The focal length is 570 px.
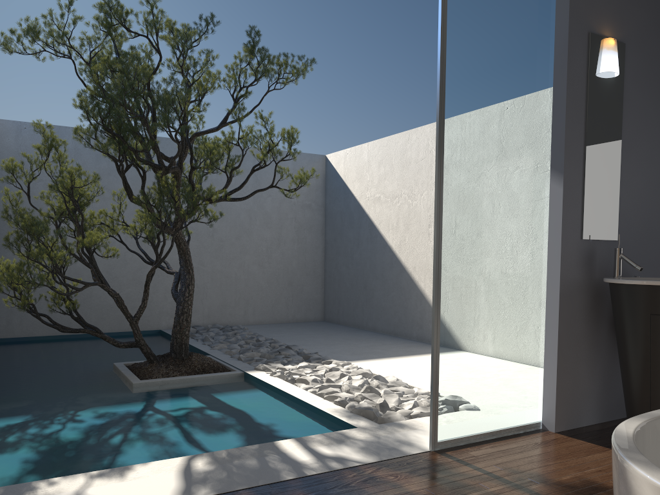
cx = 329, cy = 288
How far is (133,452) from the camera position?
3.28 meters

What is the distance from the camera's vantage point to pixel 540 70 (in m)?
3.49

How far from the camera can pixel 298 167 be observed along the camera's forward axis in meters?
9.18

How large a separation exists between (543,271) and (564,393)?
78 centimetres

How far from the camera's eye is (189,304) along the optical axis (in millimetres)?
5377

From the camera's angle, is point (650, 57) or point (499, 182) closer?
point (499, 182)

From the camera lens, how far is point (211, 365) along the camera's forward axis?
546cm

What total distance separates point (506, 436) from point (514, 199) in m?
1.44

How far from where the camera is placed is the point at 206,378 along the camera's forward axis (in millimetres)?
5188

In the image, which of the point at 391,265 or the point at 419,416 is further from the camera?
the point at 391,265

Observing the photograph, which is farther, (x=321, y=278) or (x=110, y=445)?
(x=321, y=278)

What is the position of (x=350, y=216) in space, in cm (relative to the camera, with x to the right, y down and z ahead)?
(32, -112, 877)

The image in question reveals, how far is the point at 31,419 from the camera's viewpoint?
154 inches

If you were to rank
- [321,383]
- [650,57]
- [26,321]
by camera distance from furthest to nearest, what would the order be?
[26,321]
[321,383]
[650,57]

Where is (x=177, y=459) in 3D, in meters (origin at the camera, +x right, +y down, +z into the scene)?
(-0.81, 0.91, 3.04)

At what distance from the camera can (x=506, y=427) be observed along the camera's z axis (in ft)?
11.5

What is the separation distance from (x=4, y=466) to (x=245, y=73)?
368 cm

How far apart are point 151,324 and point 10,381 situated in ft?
10.3

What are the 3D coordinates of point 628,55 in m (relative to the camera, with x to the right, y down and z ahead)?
(1.95, -1.53, 3.72)

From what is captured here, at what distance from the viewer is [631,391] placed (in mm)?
3342

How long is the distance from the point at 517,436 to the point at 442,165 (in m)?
1.70

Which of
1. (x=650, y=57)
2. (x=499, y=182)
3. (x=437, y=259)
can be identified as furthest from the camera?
(x=650, y=57)

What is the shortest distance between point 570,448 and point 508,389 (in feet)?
1.54
